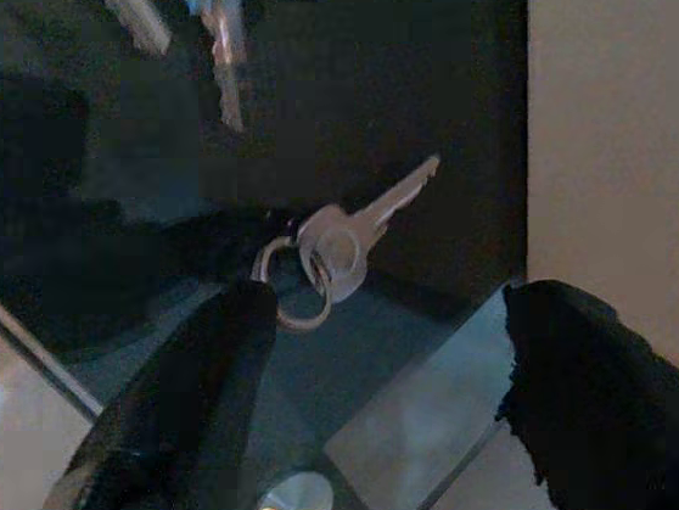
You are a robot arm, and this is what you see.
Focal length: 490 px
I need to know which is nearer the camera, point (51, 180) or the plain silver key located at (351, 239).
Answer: Point (51, 180)
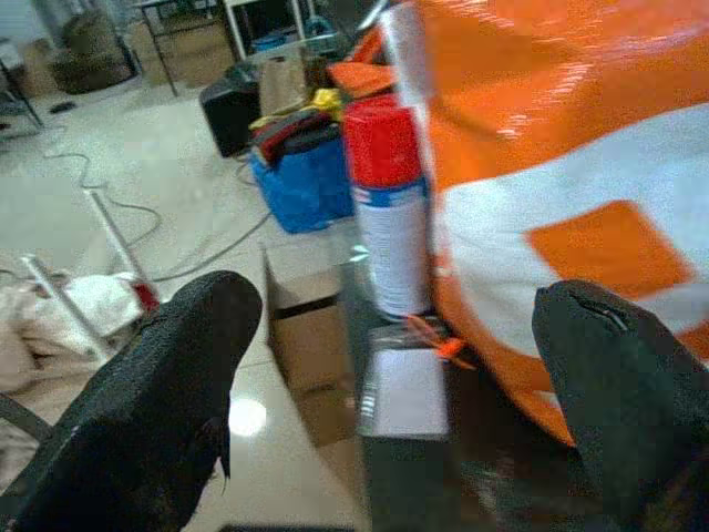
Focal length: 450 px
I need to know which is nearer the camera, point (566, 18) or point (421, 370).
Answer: Point (566, 18)
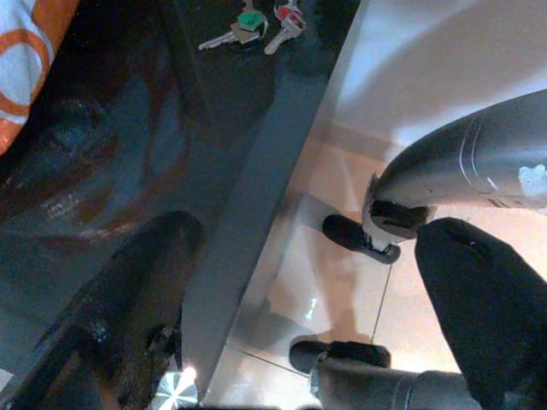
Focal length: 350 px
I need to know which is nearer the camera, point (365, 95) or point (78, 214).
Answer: Point (78, 214)
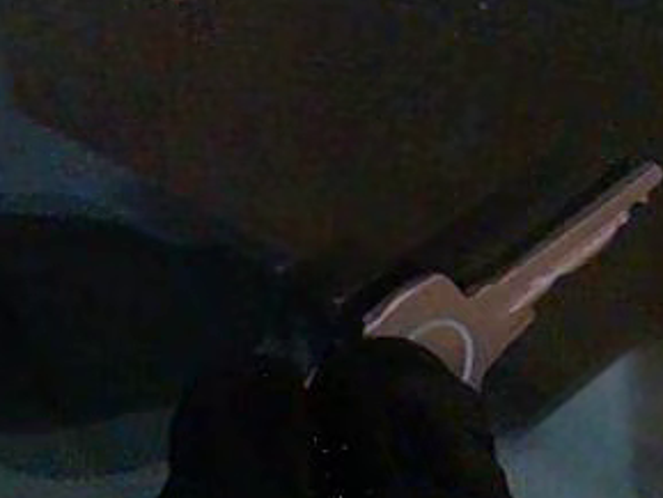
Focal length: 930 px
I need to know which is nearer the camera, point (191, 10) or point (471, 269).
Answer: Point (191, 10)
